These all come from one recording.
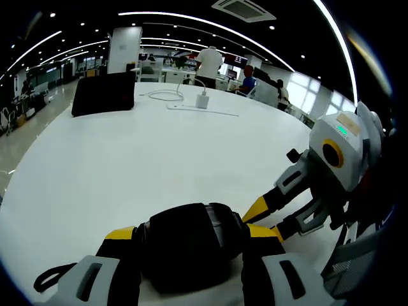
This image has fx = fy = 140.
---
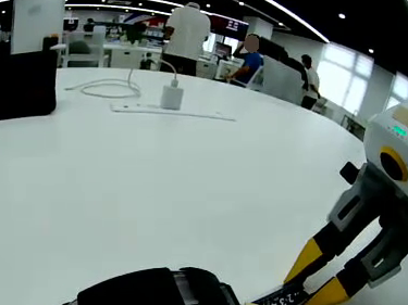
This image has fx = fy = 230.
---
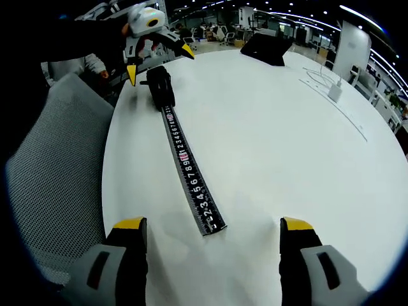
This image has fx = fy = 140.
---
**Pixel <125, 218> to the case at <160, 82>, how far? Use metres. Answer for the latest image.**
Estimated: 0.237 m.

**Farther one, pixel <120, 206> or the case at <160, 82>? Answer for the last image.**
The more distant is the case at <160, 82>.

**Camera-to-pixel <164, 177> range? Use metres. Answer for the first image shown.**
Close to 0.199 m.

